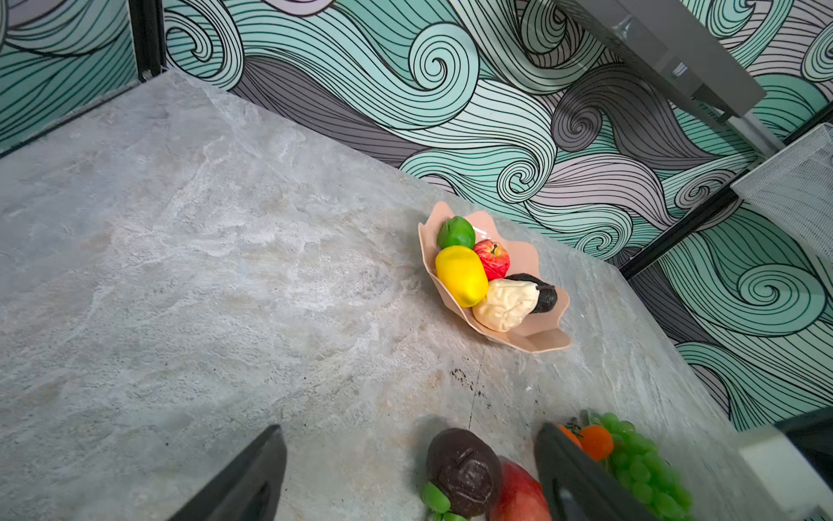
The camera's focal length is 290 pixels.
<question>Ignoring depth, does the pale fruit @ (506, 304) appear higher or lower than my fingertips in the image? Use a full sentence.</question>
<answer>The pale fruit @ (506, 304) is higher in the image.</answer>
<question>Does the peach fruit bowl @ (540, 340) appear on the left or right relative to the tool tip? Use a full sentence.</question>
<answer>Compared with the jaws, the peach fruit bowl @ (540, 340) is off to the right.</answer>
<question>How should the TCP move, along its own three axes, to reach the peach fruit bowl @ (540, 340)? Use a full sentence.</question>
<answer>The fingertips will meet the peach fruit bowl @ (540, 340) after a gripper-frame move of 17.4 cm right, 16.2 cm down and 23.9 cm forward.</answer>
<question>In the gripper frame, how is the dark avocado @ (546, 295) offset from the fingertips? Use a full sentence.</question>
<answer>In the end effector's own frame, reaching the dark avocado @ (546, 295) takes a move of 18.9 cm right, 12.3 cm down and 27.7 cm forward.</answer>
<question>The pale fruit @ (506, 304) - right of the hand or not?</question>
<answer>Yep</answer>
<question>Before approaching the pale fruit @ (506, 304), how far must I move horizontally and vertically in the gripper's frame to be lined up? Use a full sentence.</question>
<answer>The in-plane displacement from the gripper axis to the pale fruit @ (506, 304) amounts to 12.4 cm right and 11.5 cm down.</answer>
